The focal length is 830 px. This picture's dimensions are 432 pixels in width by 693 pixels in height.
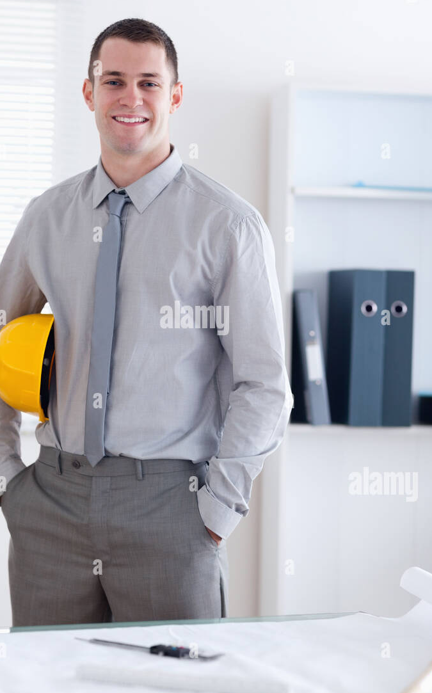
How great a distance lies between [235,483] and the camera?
168 cm

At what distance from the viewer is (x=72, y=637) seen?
3.59 ft

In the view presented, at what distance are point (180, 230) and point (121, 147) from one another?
0.22 metres

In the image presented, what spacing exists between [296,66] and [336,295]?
2.65 feet

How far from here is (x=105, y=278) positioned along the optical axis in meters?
1.74

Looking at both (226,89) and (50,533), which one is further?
(226,89)

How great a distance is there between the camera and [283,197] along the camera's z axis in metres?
2.65

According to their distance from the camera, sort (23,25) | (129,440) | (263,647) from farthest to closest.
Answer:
(23,25), (129,440), (263,647)

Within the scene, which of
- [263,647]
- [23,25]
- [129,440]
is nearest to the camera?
[263,647]

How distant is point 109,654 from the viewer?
1.05 metres

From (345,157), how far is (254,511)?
125 centimetres

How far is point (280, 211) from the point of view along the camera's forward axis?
269cm

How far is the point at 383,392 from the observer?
2.68 m

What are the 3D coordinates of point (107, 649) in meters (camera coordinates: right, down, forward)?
(-0.14, 0.39, 1.07)

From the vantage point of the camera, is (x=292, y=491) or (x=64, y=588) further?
(x=292, y=491)

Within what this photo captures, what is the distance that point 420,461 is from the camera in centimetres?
289

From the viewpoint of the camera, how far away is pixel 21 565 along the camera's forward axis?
1745 millimetres

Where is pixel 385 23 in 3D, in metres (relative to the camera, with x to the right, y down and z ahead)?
(0.59, -1.12, 2.90)

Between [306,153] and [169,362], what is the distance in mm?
1361

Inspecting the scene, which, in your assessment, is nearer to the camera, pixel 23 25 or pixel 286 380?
pixel 286 380

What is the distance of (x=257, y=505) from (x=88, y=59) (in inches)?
62.8

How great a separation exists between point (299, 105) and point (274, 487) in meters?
1.28

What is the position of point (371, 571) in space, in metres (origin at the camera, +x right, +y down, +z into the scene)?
(0.53, 0.76, 2.83)
